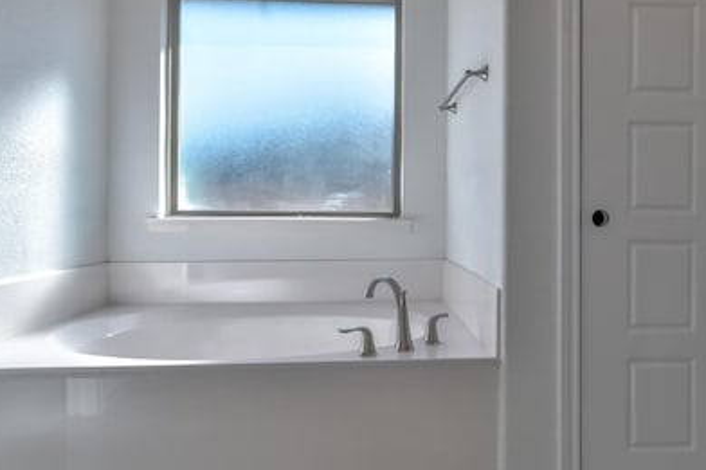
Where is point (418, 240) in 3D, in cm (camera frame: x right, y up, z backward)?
(30, -2, -266)

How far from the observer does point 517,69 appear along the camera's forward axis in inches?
65.4

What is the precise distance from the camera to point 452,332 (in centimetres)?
202

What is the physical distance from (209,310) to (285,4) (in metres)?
1.42

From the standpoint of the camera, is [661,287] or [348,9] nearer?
[661,287]

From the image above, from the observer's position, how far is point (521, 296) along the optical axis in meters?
1.69

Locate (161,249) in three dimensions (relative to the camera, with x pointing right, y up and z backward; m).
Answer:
(-0.84, -0.06, -2.68)

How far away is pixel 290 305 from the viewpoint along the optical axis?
2614 mm

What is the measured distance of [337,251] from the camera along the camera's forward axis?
2667mm

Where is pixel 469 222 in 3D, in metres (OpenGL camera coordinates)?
(0.43, 0.05, -2.17)

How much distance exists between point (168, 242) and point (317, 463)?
4.40ft

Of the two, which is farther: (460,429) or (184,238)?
(184,238)

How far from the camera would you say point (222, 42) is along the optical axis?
2729 mm

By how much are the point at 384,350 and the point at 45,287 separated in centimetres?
130

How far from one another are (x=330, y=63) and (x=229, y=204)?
80 cm

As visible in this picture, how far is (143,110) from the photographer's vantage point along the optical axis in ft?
8.71

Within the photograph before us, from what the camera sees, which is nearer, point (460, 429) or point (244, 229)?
point (460, 429)

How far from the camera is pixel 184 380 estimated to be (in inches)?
67.2

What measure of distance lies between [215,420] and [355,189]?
1.33 meters

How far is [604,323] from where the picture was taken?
67.1 inches

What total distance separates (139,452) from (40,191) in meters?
1.06
